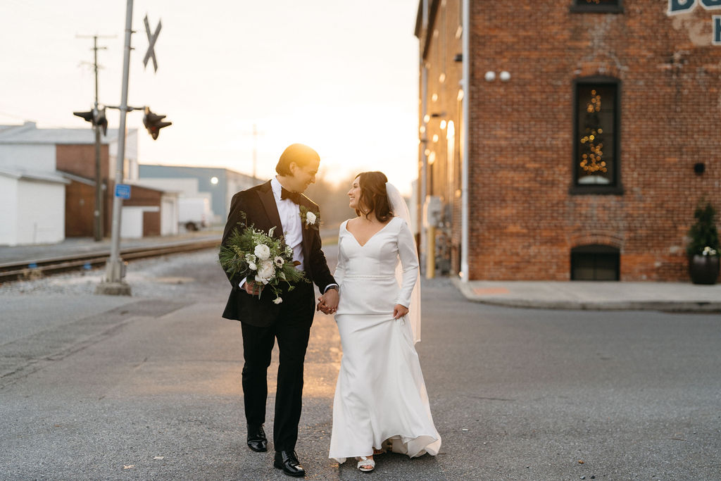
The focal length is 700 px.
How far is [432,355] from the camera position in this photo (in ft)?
25.7

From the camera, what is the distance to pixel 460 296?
14.1 m

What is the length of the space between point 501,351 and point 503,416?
2.77m

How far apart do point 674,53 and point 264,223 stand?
46.8 feet

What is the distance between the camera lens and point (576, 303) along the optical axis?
12.2 meters

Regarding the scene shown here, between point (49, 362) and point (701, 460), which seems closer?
point (701, 460)

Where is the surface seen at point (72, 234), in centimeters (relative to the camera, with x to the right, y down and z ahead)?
(-1903, -42, 4634)

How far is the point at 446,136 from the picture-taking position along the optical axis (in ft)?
71.4

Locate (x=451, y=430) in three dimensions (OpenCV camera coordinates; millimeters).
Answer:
(655, 1366, 5043)

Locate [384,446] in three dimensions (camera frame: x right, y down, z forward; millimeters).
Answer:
(157, 1332, 4547)

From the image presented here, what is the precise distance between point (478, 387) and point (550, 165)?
411 inches

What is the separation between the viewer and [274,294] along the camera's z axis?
166 inches

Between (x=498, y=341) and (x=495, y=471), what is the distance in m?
4.70

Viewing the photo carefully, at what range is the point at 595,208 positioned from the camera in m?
15.8

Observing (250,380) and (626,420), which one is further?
(626,420)

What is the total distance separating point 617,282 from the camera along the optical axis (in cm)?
1576

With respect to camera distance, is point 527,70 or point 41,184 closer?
point 527,70

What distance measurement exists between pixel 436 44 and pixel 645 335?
20.2 meters

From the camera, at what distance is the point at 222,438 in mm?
4758

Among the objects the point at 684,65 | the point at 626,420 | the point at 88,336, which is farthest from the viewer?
the point at 684,65

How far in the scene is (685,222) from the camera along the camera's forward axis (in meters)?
15.7

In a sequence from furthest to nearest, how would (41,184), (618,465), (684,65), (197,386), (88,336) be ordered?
(41,184)
(684,65)
(88,336)
(197,386)
(618,465)

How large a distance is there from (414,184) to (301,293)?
92.4 feet
